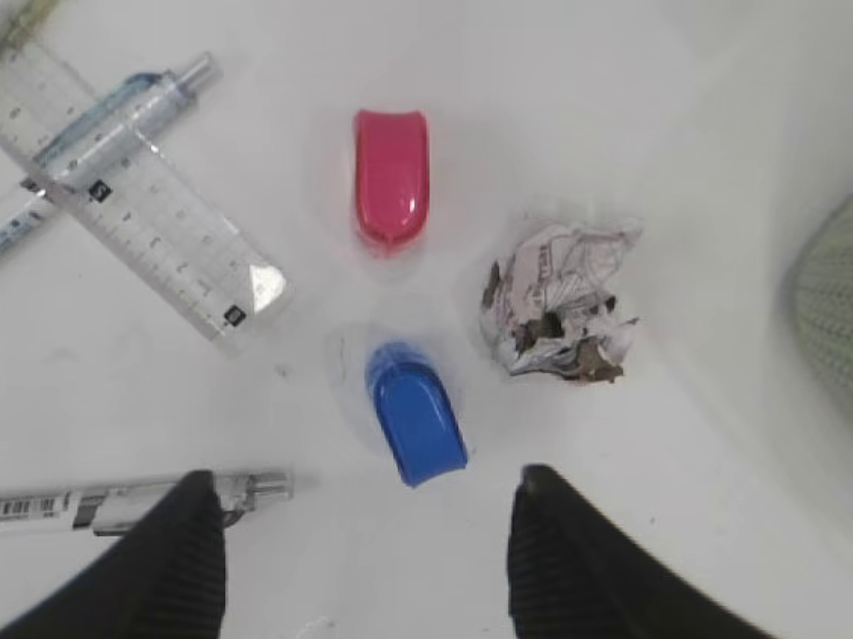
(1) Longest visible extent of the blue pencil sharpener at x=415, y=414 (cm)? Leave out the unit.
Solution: 3.8
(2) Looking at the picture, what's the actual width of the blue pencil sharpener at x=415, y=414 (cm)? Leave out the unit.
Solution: 1.8
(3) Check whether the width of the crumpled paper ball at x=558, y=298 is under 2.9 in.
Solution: yes
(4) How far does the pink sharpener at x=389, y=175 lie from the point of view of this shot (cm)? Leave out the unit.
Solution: 18.5
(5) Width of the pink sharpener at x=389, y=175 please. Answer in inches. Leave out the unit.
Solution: 0.7
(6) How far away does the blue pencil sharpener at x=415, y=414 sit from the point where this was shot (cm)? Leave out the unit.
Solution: 19.0
